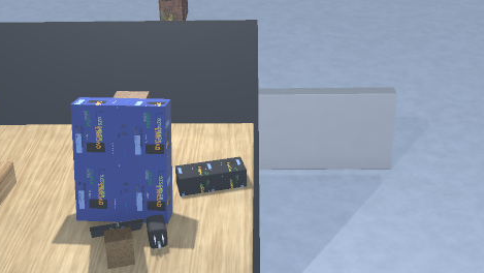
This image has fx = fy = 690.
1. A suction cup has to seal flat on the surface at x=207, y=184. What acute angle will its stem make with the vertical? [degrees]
90
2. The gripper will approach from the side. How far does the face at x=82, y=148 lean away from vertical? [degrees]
12
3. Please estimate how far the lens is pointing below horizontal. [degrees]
29
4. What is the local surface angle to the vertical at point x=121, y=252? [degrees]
0
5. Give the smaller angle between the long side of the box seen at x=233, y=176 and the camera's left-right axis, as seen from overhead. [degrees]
14
